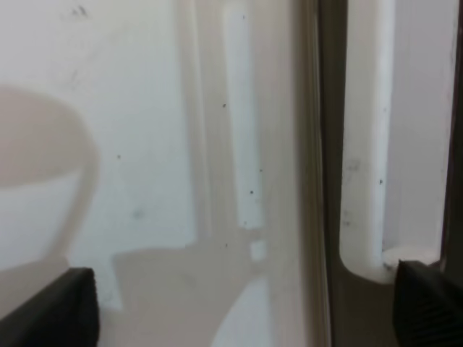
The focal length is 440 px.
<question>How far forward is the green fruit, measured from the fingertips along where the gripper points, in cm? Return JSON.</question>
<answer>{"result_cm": null}</answer>
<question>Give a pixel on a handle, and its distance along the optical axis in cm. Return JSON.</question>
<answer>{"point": [365, 144], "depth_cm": 11.7}</answer>
